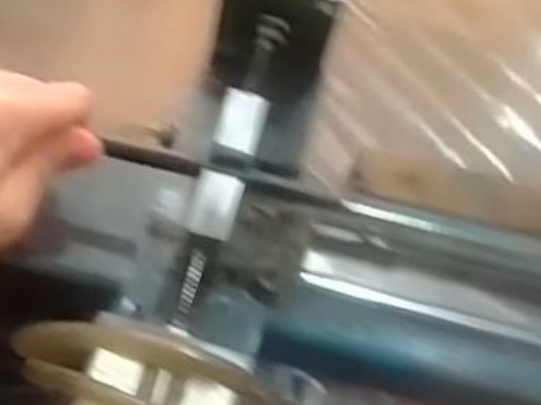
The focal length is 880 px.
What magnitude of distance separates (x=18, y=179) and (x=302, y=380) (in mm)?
135

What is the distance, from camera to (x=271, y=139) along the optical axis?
42.4cm

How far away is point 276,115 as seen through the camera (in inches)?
16.61

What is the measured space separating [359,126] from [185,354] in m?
0.279

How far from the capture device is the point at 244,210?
0.412m

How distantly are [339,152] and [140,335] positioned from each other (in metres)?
0.259

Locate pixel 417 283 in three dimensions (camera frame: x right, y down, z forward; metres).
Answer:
(0.075, 0.042, 0.465)

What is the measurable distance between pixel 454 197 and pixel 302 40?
15.7cm

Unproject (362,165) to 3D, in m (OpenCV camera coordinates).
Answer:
(0.052, -0.021, 0.528)

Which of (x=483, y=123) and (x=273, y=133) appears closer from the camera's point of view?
(x=273, y=133)

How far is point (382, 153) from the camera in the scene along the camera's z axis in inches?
20.87

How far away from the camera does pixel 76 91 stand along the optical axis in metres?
0.360

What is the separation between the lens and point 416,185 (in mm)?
523

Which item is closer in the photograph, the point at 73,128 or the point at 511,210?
the point at 73,128

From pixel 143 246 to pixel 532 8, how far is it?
38.1 centimetres

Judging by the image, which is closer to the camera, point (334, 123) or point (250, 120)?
point (250, 120)

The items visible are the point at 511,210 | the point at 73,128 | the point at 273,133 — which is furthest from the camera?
the point at 511,210

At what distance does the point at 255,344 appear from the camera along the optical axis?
0.367 meters

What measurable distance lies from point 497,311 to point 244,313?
0.145m

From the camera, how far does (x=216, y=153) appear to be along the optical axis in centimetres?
36.7

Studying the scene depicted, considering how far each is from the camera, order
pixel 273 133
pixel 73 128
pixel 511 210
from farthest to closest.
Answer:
pixel 511 210, pixel 273 133, pixel 73 128

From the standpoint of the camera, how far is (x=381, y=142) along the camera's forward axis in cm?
54.8

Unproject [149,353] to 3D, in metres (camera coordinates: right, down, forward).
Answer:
(-0.041, 0.051, 0.296)
